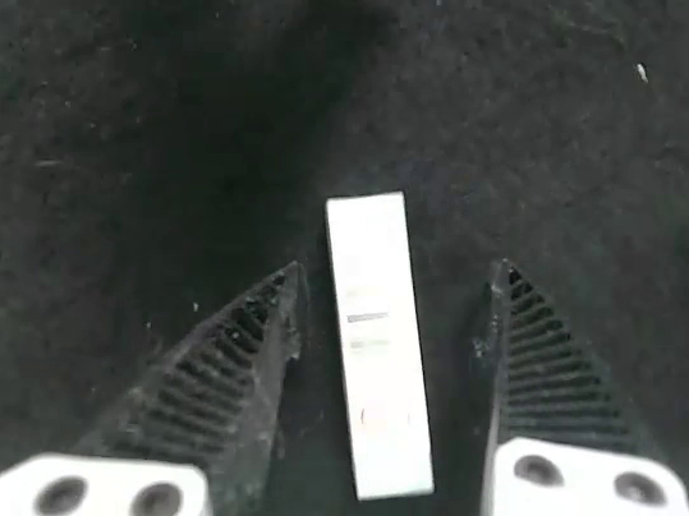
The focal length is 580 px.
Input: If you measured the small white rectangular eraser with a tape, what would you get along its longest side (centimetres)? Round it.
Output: About 6 centimetres.
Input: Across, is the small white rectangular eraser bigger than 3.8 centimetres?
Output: no
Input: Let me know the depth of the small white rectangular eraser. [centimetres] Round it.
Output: Close to 13 centimetres.
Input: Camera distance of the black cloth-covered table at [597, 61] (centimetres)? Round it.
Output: The camera is 15 centimetres from the black cloth-covered table.
